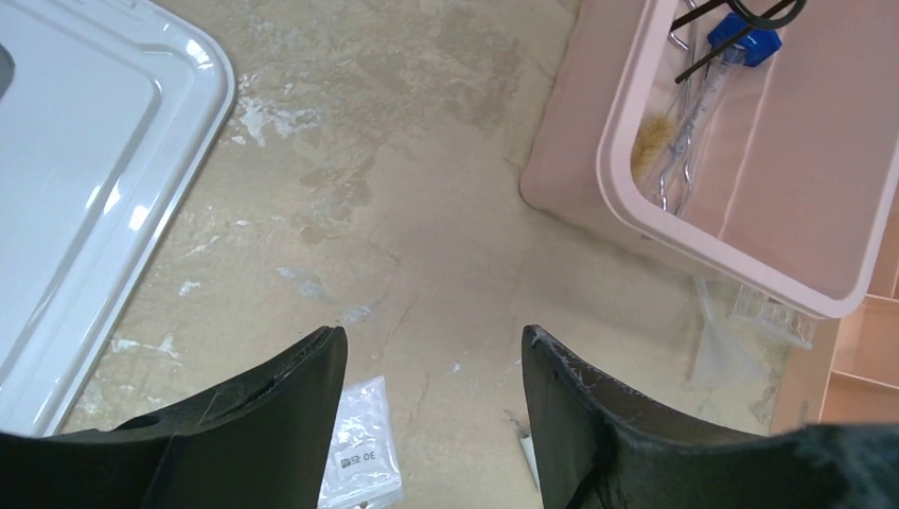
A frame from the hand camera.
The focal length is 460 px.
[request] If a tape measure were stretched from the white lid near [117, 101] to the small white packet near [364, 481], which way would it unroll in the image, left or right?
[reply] Right
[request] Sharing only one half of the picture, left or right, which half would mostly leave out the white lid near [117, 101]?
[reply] Right
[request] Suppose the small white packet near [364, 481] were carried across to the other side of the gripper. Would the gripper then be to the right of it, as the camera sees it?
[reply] No
